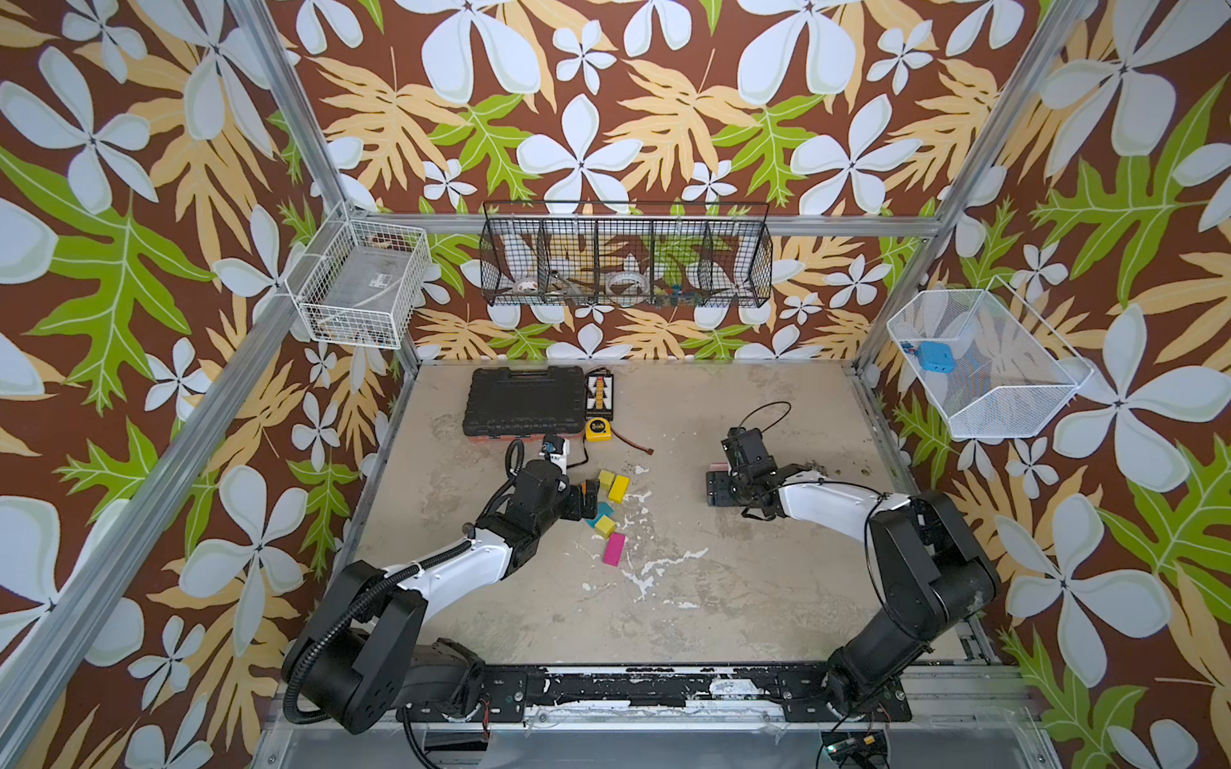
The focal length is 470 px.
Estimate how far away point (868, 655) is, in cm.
61.2
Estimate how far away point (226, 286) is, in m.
0.66
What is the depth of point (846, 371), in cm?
123.5
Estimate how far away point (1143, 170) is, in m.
0.59
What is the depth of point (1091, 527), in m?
0.65
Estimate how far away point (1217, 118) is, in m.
0.52
